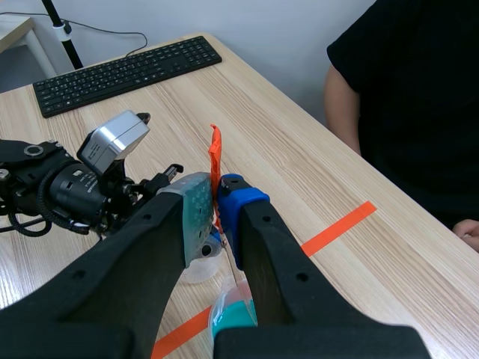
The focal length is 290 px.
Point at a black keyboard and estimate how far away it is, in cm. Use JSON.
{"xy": [65, 93], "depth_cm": 62.8}
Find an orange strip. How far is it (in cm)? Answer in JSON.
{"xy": [197, 324], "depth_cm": 37.1}
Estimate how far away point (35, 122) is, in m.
0.595
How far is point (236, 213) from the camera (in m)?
0.105
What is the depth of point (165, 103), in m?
0.633
